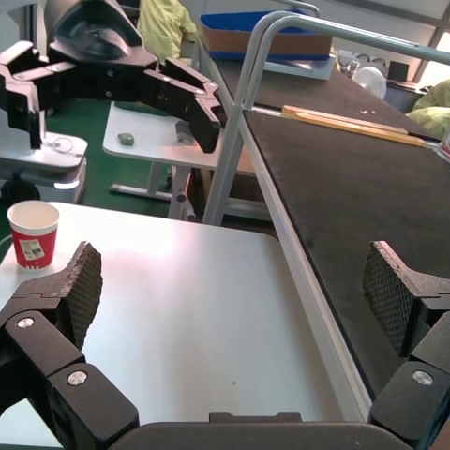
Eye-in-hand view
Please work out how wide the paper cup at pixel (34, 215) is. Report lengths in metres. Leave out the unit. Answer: 0.069
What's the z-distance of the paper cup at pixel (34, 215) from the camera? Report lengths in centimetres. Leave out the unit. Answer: 66.7
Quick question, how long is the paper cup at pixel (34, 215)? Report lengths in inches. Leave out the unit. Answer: 4.5
